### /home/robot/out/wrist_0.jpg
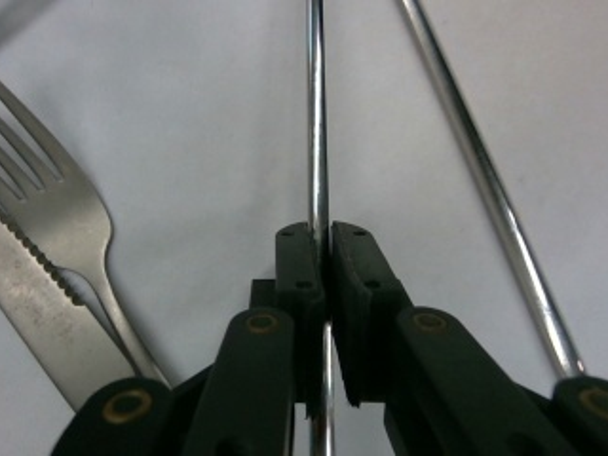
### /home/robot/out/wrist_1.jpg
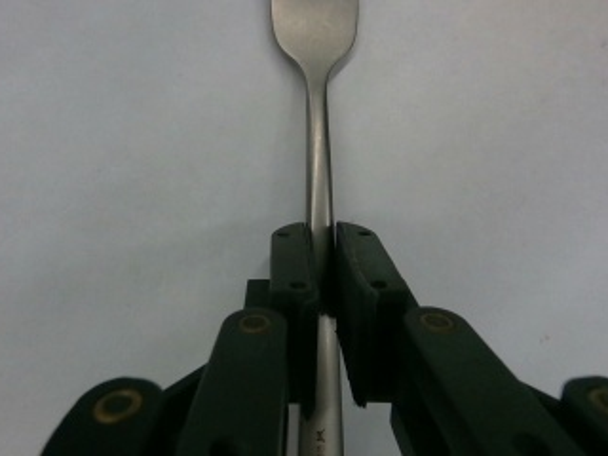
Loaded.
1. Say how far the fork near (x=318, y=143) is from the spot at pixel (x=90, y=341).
Around 8.1 cm.
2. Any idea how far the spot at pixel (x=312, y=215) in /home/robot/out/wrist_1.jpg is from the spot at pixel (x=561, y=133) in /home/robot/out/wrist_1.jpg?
They're about 8.4 cm apart.
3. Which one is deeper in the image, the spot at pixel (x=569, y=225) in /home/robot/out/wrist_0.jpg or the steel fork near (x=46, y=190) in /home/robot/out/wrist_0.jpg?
It would be the spot at pixel (x=569, y=225) in /home/robot/out/wrist_0.jpg.
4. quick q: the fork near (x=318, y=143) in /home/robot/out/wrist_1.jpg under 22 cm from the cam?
Yes
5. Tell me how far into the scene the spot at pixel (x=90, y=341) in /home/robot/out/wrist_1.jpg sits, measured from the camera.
Roughly 10.8 cm.
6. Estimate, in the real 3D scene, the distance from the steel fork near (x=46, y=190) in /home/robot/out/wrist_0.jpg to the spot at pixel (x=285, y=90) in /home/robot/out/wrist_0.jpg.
Around 7.6 cm.
